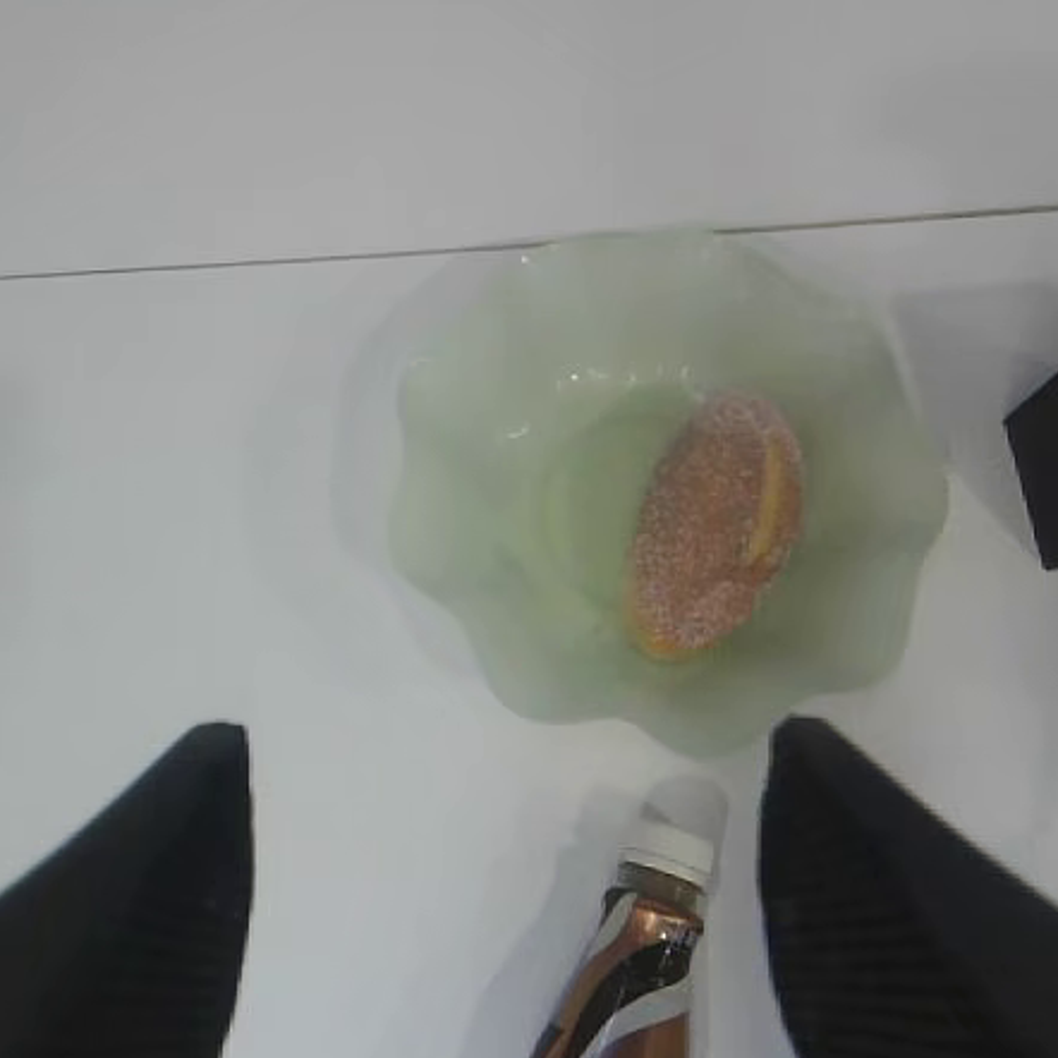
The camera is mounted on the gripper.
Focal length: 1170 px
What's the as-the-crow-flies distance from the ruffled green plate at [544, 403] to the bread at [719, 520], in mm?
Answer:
108 millimeters
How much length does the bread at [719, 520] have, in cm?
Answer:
11.2 centimeters
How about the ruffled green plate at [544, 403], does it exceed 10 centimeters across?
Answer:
yes
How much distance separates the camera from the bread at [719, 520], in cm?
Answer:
44.7 centimeters
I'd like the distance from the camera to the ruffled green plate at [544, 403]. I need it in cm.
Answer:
51.9 centimeters
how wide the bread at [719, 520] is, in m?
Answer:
0.057 meters
